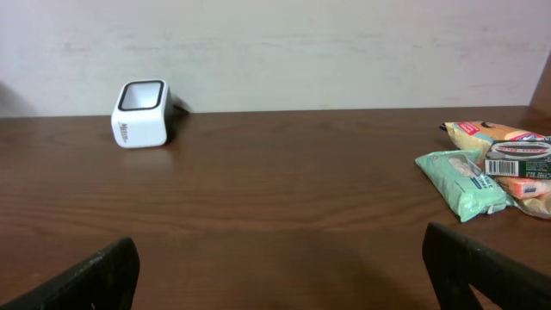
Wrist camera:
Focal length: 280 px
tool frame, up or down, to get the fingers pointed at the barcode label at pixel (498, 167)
The gripper should go down.

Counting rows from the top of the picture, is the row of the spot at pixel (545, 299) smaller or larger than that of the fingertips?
The row number is larger for the spot at pixel (545, 299).

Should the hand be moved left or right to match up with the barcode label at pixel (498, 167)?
Right!

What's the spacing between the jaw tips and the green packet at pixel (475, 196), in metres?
My estimate: 0.325 m.

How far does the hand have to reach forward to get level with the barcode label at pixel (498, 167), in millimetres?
222 mm ahead.

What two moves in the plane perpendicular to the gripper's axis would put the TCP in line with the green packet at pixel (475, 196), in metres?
Move the gripper 0.233 m to the right and 0.107 m down.

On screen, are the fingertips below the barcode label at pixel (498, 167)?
Yes.

